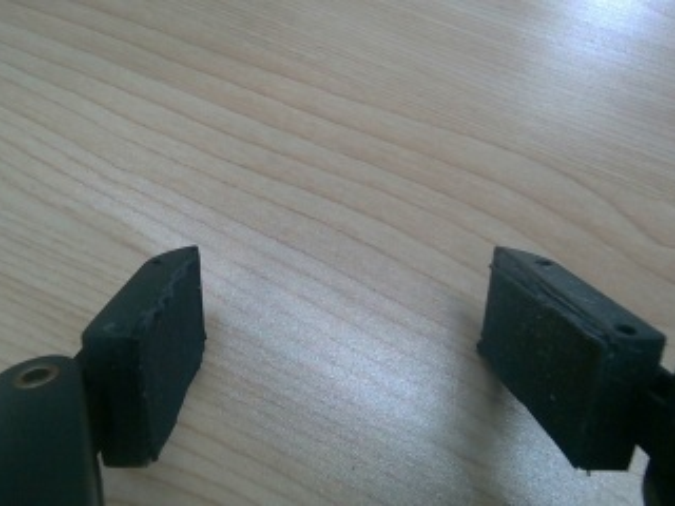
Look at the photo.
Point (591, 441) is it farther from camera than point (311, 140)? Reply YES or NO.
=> NO
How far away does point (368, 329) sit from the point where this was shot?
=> It's about 111 millimeters away.
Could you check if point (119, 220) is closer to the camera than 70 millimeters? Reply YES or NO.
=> NO
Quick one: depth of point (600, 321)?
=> 68 millimeters from the camera.
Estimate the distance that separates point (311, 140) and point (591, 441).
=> Somewhere around 104 millimeters.
